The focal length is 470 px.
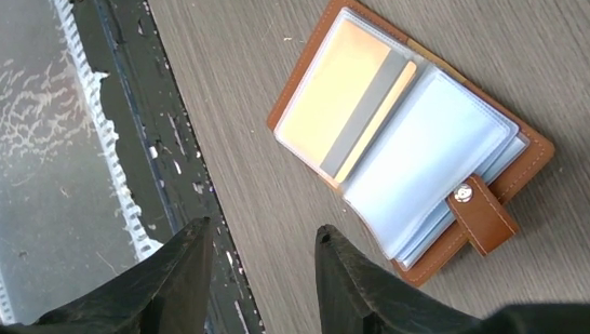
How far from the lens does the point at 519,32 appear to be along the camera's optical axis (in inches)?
9.49

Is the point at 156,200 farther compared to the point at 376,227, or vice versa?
the point at 156,200

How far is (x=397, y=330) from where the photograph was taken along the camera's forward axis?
2.61 inches

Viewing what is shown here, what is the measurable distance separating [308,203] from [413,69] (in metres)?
0.116

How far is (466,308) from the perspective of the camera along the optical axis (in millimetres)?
271

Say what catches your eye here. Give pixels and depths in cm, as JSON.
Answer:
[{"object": "striped gold card", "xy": [343, 107], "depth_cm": 28.9}, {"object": "card holder", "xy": [407, 134], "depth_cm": 26.6}]

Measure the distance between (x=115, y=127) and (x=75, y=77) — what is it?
8.3cm

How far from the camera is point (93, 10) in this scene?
0.441 meters

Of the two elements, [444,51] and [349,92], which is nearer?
[444,51]

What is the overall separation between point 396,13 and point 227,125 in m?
0.152

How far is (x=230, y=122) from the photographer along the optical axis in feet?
1.185

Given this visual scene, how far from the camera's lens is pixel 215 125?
0.371 metres

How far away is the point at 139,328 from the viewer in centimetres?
6.9

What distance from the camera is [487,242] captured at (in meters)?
0.228

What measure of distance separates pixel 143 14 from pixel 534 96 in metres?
0.319

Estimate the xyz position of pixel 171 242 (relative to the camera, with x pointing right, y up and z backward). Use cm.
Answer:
(-3.3, -2.0, -12.2)

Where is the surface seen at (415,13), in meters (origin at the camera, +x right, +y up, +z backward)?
(0.068, 0.087, -0.270)

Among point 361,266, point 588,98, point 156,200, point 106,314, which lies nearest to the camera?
point 106,314
